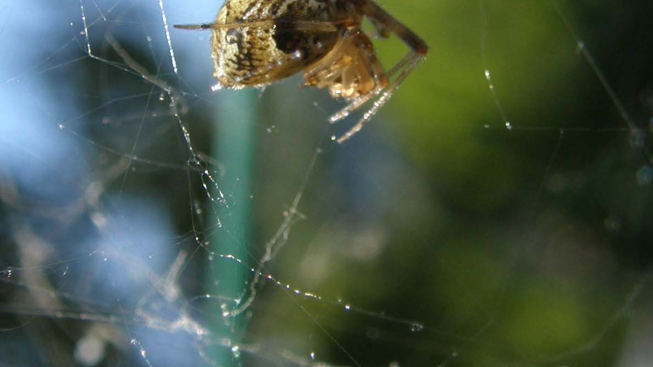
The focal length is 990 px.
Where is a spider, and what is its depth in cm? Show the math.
Pixel: (308, 34)
Edge pixels: (174, 25), (413, 67)
Span in the image = sqrt((413 - 174)^2 + (67 - 25)^2) = 243 px
Actual span: about 1.1 cm
Depth = focal length * actual span / span in the image = 990 * 1.1 / 243 = 4.5 cm
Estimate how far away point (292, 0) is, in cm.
4.3
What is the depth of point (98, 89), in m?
0.049
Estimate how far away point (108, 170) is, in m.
0.052
